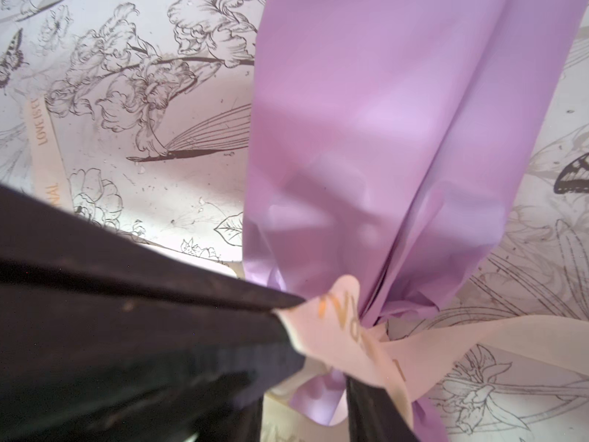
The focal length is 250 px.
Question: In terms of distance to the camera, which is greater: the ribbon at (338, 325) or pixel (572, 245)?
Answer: pixel (572, 245)

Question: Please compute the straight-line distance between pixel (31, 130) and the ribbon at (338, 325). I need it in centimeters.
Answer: About 39.1 cm apart.

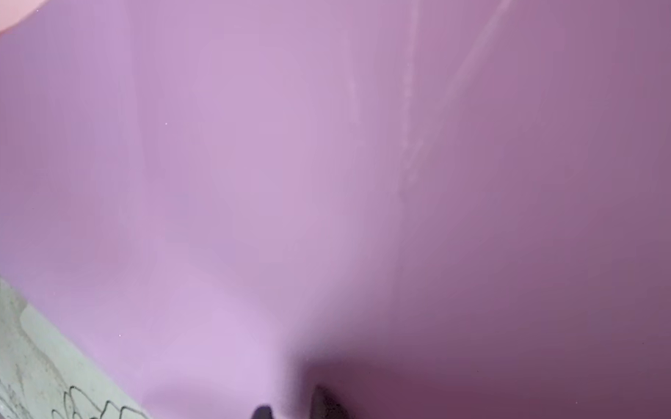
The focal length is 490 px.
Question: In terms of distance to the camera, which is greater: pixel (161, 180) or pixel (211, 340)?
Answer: pixel (211, 340)

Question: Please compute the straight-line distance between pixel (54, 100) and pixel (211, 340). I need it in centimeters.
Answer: About 5.5 cm apart.

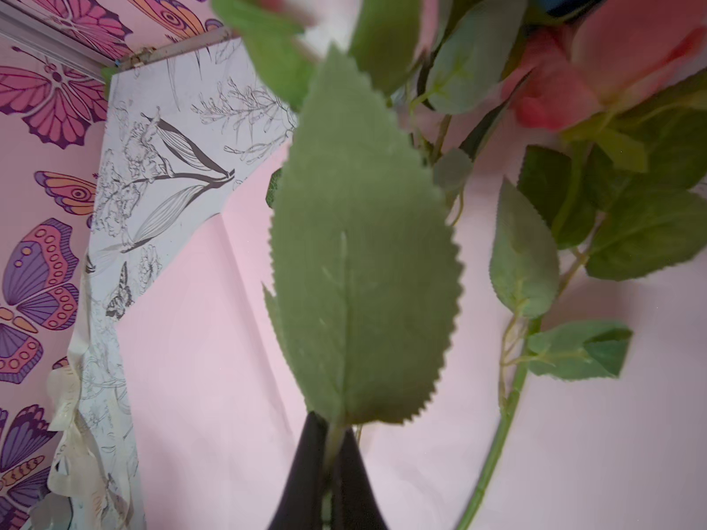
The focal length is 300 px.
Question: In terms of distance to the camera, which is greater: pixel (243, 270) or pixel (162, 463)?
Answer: pixel (162, 463)

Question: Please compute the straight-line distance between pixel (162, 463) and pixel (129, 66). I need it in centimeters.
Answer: About 53.5 cm apart.

